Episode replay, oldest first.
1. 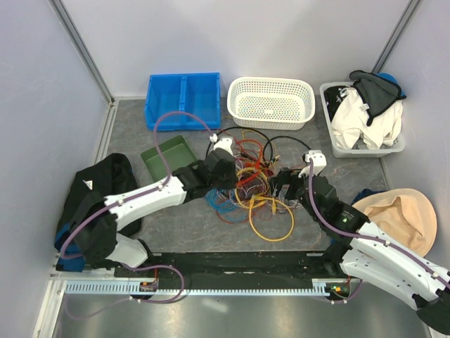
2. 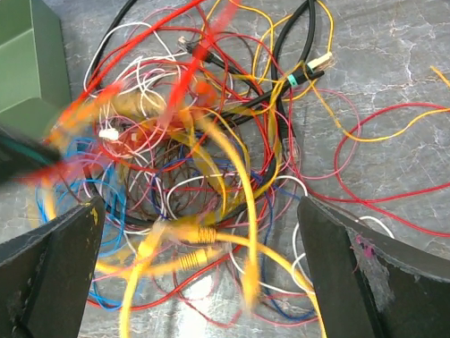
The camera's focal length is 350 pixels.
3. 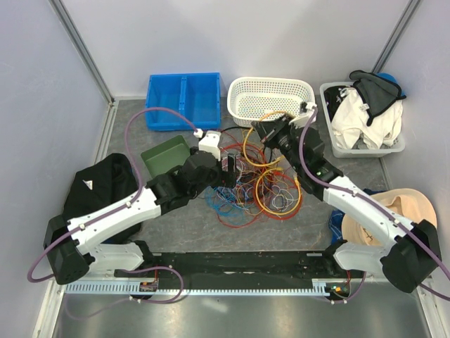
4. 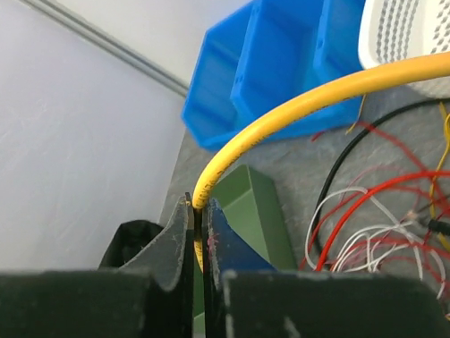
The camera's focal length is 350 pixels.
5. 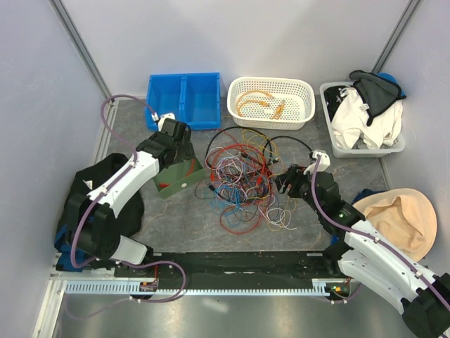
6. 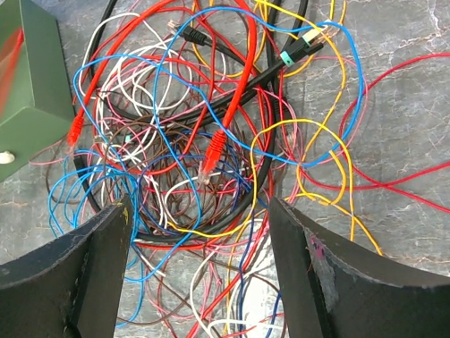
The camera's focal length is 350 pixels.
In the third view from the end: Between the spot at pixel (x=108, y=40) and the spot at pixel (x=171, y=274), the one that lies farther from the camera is the spot at pixel (x=108, y=40).
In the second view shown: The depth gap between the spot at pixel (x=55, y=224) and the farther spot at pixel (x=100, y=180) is 26.0 cm.
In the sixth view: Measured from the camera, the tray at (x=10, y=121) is 35.3 cm away.
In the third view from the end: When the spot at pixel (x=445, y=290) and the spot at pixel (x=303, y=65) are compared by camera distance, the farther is the spot at pixel (x=303, y=65).
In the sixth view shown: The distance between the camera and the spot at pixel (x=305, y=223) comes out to 11.2 cm.
